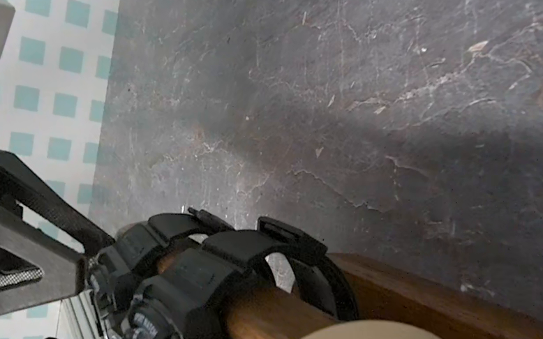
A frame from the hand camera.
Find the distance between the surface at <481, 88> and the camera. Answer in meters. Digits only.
0.172
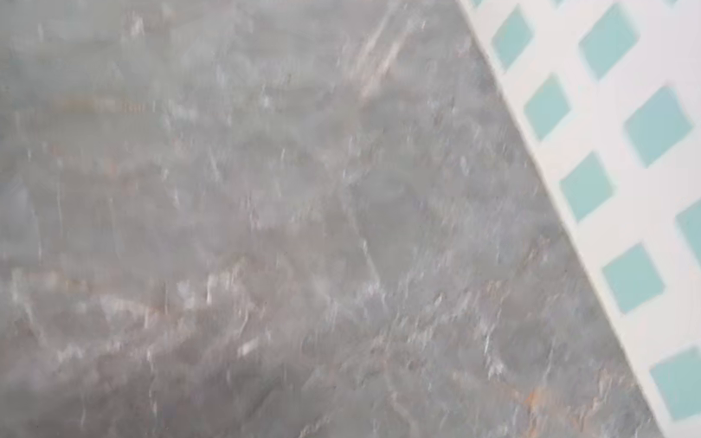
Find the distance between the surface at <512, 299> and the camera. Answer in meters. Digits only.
0.291
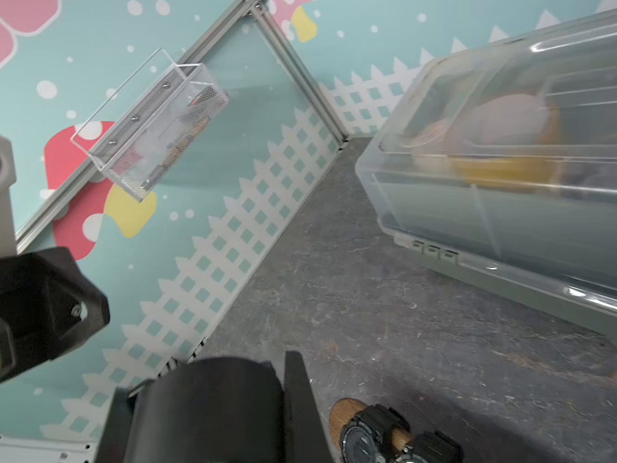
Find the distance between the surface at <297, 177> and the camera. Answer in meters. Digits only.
0.888
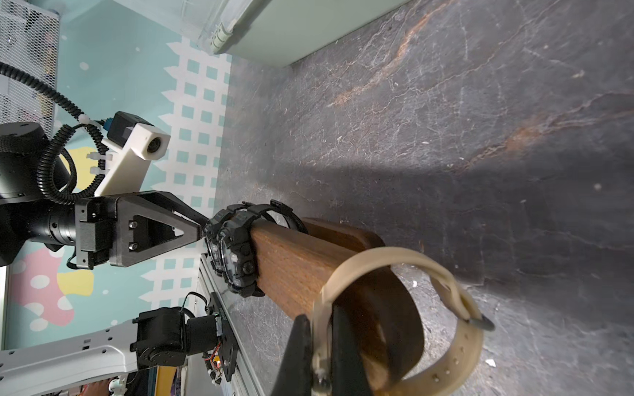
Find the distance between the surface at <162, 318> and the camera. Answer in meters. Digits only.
0.457
